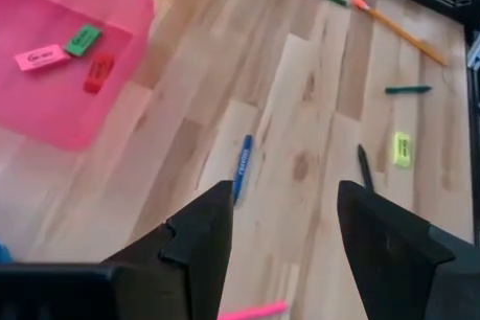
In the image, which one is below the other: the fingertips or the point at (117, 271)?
the point at (117, 271)

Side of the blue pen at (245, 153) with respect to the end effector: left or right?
left

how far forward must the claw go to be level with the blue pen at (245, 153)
approx. 271 millimetres

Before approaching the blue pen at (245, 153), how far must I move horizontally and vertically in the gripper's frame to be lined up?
left 29 millimetres and down 95 millimetres

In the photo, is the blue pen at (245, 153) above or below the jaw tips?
above

